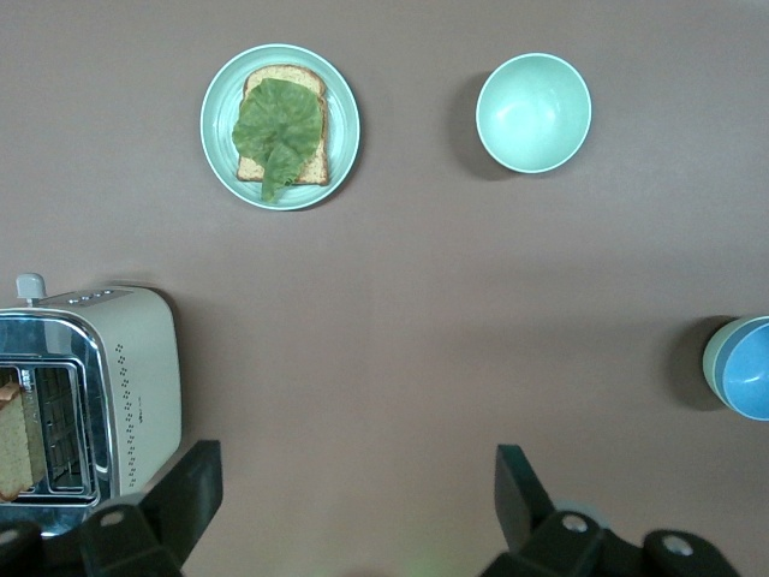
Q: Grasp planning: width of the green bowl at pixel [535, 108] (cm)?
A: Looks like 13.4 centimetres.
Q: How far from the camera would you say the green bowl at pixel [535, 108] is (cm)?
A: I'd say 58.0 centimetres.
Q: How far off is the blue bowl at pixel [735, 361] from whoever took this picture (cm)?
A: About 61.3 centimetres from the camera.
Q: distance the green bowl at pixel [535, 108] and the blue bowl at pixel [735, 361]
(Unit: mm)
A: Around 426 millimetres, point to point.
